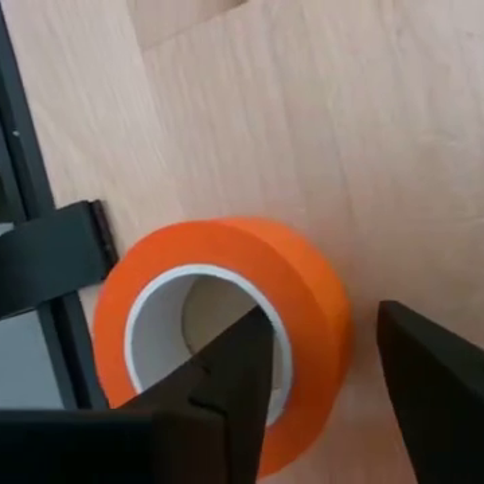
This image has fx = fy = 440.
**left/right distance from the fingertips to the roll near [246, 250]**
0.7 in to the left

